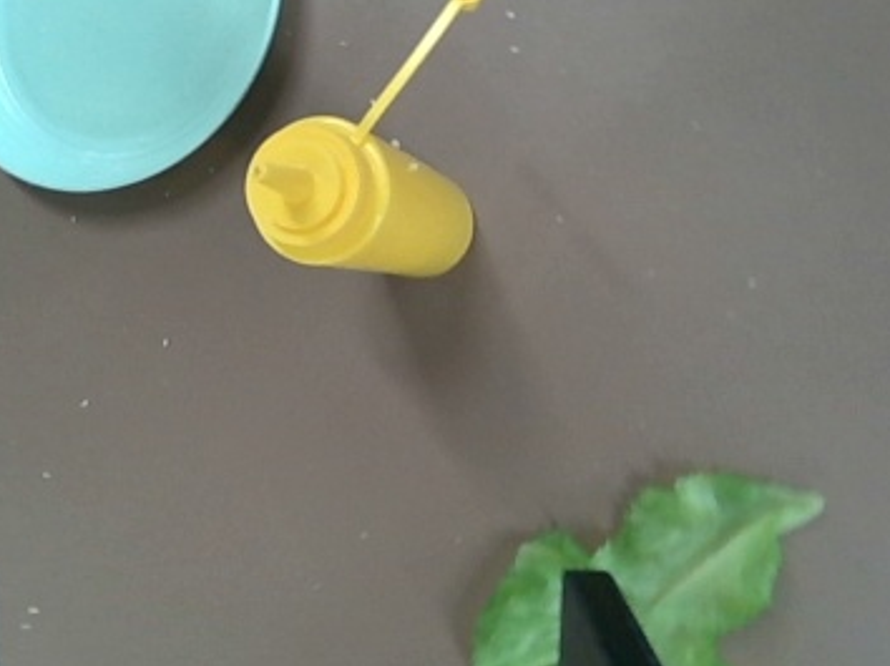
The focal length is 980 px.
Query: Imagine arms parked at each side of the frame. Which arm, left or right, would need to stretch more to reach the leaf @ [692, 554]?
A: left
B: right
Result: A
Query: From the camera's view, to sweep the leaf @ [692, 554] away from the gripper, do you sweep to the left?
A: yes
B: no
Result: B
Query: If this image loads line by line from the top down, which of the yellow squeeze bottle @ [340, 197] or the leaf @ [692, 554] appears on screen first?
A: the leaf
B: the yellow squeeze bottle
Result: B
